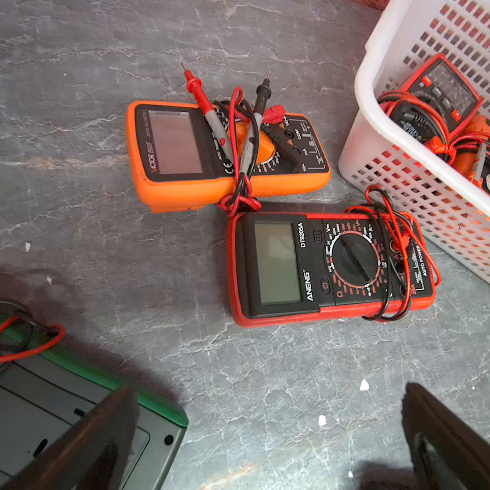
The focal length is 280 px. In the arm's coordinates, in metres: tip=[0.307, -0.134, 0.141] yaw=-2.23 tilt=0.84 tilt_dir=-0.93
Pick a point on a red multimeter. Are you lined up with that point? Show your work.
Red multimeter: at (307, 264)
Where the gripper would land if lowered straight down: (218, 368)
Offset right in the image ≈ 0.064 m
Offset up in the image ≈ 0.075 m
Image right, in the arm's axes = (cos(yaw), sin(yaw)) = (cos(-2.23), sin(-2.23)) = (-0.612, -0.790)
Image up, in the arm's axes = (-sin(yaw), cos(yaw)) = (0.790, -0.612)
Move = offset right · image right + offset up · image up = 0.064 · (-0.612, -0.790) + 0.075 · (0.790, -0.612) = (0.020, -0.096) m
New position = tip + move = (0.307, -0.134) + (0.020, -0.096) = (0.327, -0.230) m
Distance to move = √(0.020² + (-0.096)²) = 0.098 m
Lined up (within 0.02 m)? 0.098 ≥ 0.02, so no
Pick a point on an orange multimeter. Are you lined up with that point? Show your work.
Orange multimeter: at (181, 167)
Where the gripper would land if lowered straight down: (218, 368)
Offset right in the image ≈ -0.040 m
Offset up in the image ≈ 0.132 m
Image right, in the arm's axes = (cos(yaw), sin(yaw)) = (cos(-2.23), sin(-2.23)) = (-0.612, -0.790)
Image up, in the arm's axes = (-sin(yaw), cos(yaw)) = (0.790, -0.612)
Move = offset right · image right + offset up · image up = -0.040 · (-0.612, -0.790) + 0.132 · (0.790, -0.612) = (0.129, -0.049) m
New position = tip + move = (0.307, -0.134) + (0.129, -0.049) = (0.436, -0.183) m
Distance to move = √(0.129² + (-0.049)²) = 0.138 m
Lined up (within 0.02 m)? 0.138 ≥ 0.02, so no
